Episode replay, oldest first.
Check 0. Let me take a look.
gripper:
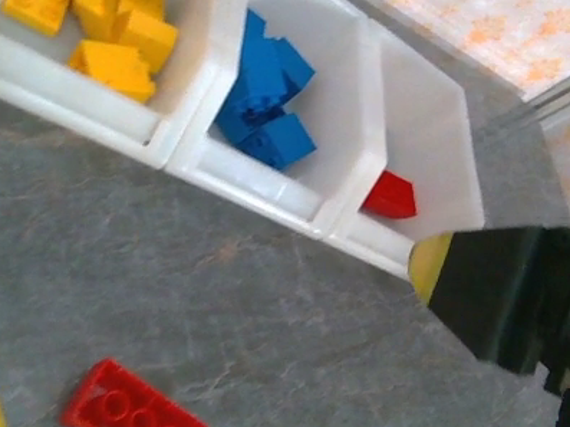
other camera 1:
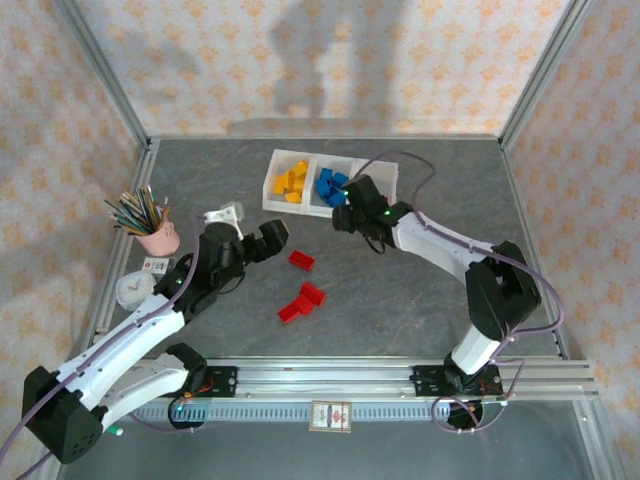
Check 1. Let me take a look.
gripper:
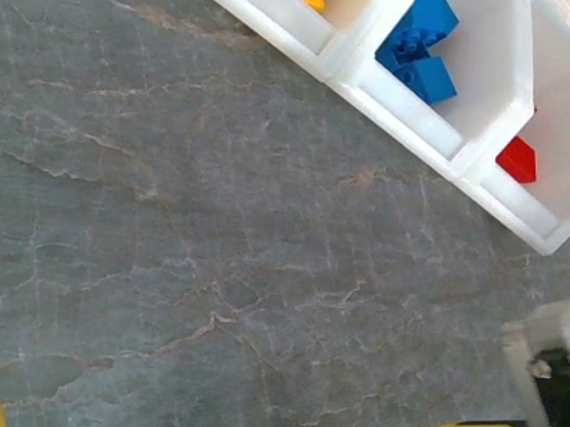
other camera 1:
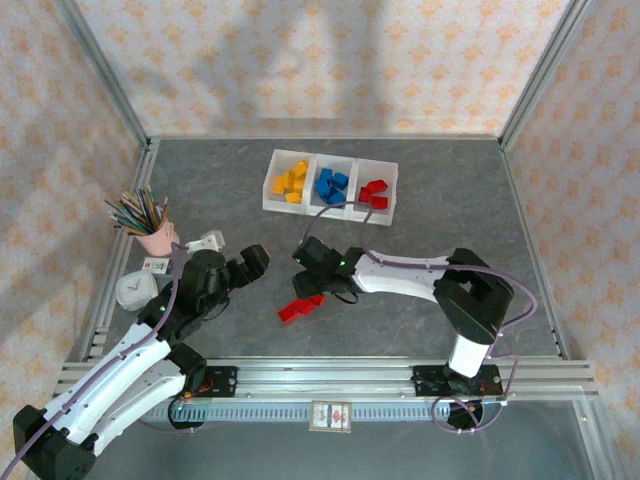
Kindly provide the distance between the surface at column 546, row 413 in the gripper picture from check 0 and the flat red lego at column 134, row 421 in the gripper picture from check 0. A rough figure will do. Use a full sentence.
The direct distance between the surface at column 546, row 413 in the gripper picture from check 0 and the flat red lego at column 134, row 421 in the gripper picture from check 0 works out to 42 cm.
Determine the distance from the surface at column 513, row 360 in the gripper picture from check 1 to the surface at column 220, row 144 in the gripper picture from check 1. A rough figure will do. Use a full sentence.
The actual distance between the surface at column 513, row 360 in the gripper picture from check 1 and the surface at column 220, row 144 in the gripper picture from check 1 is close to 18 cm.
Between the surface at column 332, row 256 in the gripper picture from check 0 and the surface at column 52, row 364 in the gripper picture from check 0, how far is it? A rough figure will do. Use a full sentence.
A string stretched from the surface at column 52, row 364 in the gripper picture from check 0 to the surface at column 332, row 256 in the gripper picture from check 0 would measure 22 cm.
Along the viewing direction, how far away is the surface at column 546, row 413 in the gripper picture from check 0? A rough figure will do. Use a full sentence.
Seen from the camera, the surface at column 546, row 413 in the gripper picture from check 0 lies at a depth of 53 cm.
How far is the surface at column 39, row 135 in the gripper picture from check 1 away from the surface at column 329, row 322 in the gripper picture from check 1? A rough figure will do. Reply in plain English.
Straight-line distance, the surface at column 39, row 135 in the gripper picture from check 1 to the surface at column 329, row 322 in the gripper picture from check 1: 18 cm.
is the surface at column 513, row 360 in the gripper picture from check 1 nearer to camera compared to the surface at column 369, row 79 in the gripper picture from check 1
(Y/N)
Y.
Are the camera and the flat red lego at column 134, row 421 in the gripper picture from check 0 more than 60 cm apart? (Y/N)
N.
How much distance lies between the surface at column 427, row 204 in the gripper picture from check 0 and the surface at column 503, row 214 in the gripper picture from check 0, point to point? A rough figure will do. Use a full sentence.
The direct distance between the surface at column 427, row 204 in the gripper picture from check 0 and the surface at column 503, row 214 in the gripper picture from check 0 works out to 21 cm.
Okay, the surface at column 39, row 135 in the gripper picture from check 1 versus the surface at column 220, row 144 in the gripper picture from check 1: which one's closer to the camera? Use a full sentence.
Between the surface at column 39, row 135 in the gripper picture from check 1 and the surface at column 220, row 144 in the gripper picture from check 1, the lens is nearest to the surface at column 39, row 135 in the gripper picture from check 1.
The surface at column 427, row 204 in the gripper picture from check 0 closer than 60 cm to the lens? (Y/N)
Y.
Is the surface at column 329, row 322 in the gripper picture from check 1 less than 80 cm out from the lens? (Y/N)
Y.
